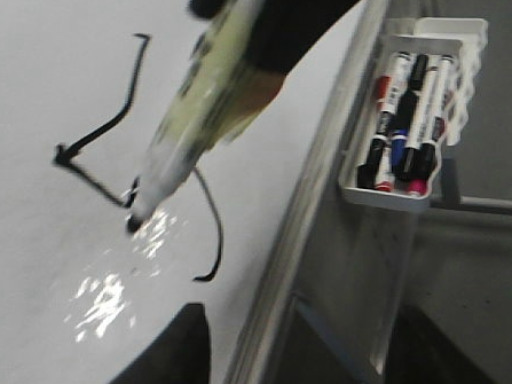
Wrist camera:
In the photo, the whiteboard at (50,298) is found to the left of the gripper.
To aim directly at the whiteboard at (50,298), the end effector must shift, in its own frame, down.
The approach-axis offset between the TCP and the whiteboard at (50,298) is 5.1 in.
